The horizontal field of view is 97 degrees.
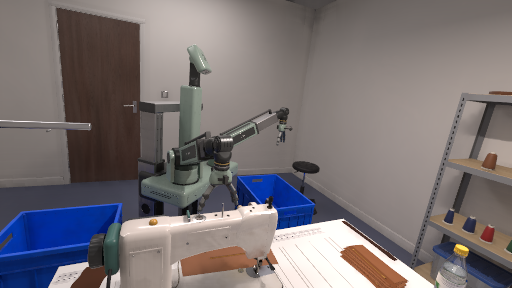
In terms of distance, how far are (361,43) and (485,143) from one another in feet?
5.456

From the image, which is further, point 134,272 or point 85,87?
point 85,87

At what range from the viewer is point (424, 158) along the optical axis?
210.2cm

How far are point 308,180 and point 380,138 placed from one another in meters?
1.424

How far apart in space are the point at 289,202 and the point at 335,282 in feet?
3.729

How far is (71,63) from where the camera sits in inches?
100.29

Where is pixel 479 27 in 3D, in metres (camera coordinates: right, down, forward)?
(1.725, -0.899, 1.750)

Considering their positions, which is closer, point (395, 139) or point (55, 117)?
point (395, 139)

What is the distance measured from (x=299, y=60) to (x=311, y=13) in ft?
2.352

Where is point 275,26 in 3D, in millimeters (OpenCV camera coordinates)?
(289, -1740, 3357)

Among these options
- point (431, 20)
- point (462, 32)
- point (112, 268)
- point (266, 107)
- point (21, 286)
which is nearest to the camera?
point (112, 268)

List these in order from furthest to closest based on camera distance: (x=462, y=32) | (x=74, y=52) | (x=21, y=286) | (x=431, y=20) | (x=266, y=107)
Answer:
(x=266, y=107) → (x=74, y=52) → (x=431, y=20) → (x=462, y=32) → (x=21, y=286)

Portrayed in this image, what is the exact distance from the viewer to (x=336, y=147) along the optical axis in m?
3.122

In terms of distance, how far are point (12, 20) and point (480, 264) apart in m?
4.597

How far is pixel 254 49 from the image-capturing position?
10.891 feet

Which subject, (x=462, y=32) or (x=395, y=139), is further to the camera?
(x=395, y=139)

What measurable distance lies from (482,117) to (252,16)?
2.798 metres

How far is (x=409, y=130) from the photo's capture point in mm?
2227

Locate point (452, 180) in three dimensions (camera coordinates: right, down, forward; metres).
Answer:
(1.649, 0.306, 1.903)

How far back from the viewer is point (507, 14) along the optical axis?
1611 mm

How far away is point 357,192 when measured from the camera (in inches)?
110.00

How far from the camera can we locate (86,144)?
2.795m

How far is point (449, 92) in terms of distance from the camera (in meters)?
1.926
